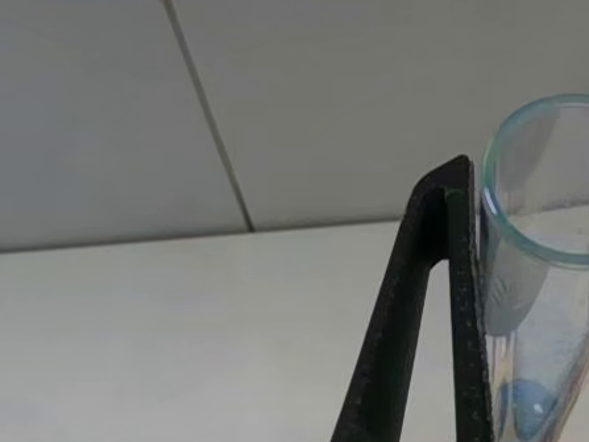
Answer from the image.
pixel x=49, y=152 further than 0.7 m from cam
A: Yes
B: No
=> B
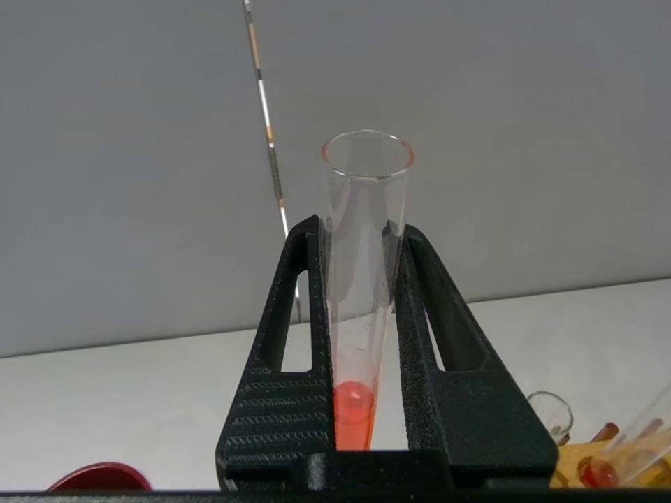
pixel x=356, y=283 further than 0.26 m from cam
A: No
B: Yes
=> A
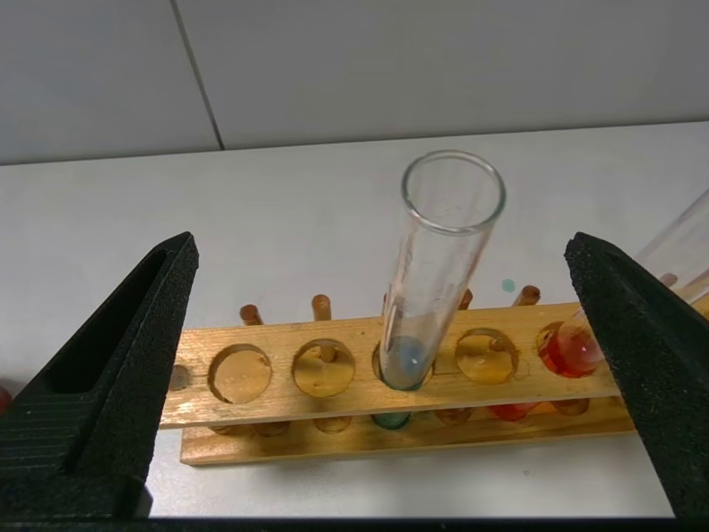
pixel x=514, y=106 further than 0.2 m from cam
A: No
B: Yes
=> B
